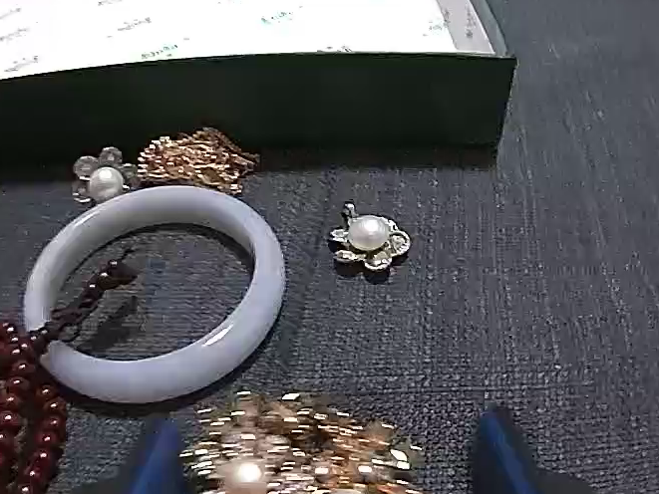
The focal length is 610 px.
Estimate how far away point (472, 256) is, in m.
0.162
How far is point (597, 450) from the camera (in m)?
0.121
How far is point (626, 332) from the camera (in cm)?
14.2
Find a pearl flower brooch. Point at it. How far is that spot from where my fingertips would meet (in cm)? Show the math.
Where the fingertips would meet: at (334, 443), depth ≈ 12.9 cm
Pearl flower brooch: at (373, 241), depth ≈ 15.9 cm
Forward = object depth - fingertip depth = 15.9 - 12.9 = 3.0 cm
Right of the fingertips ≈ 1.0 cm
Down from the fingertips ≈ -4.5 cm
Distance = √(forward² + right² + down²) = √(3.0² + 1.0² + (-4.5)²) = 5.5 cm
